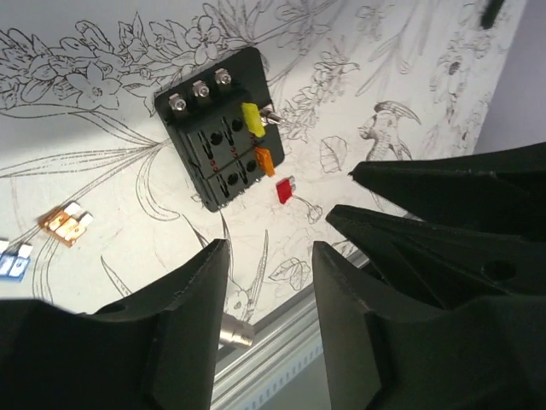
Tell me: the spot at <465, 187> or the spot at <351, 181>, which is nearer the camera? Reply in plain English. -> Of the spot at <465, 187> and the spot at <351, 181>, the shallower in depth is the spot at <465, 187>.
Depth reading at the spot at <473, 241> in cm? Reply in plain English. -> The image puts the spot at <473, 241> at a depth of 12.5 cm.
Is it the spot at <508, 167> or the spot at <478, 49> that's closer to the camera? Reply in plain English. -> When the spot at <508, 167> and the spot at <478, 49> are compared by distance to the camera, the closer is the spot at <508, 167>.
